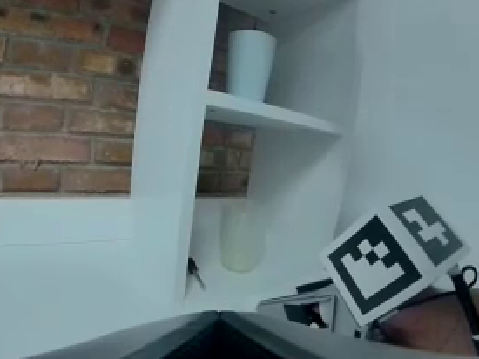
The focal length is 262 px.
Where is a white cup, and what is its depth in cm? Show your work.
Pixel: (251, 66)
Edges: (227, 63), (273, 67)
Span in pixels = sqrt((273 - 227)^2 + (67 - 63)^2) = 46 px
Actual span ≈ 7.1 cm
Distance = focal length * actual span / span in pixels = 262 * 7.1 / 46 = 40.4 cm
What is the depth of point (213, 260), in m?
0.42
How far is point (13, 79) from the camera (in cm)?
38.3
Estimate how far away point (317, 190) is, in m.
0.45
